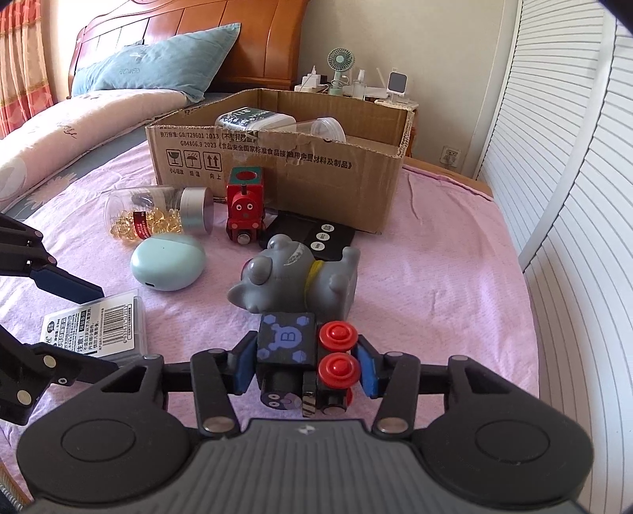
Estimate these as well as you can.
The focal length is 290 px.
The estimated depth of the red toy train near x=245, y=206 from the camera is 21.2 cm.
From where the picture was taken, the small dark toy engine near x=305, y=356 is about 12.5 cm away.
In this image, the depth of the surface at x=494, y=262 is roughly 24.0 cm.
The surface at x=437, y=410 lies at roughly 14.2 cm from the camera.
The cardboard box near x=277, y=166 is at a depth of 23.5 cm.
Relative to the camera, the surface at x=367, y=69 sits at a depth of 102.0 cm.
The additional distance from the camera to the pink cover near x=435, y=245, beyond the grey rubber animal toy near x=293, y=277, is 9.0 cm.
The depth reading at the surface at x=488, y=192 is 37.2 cm.
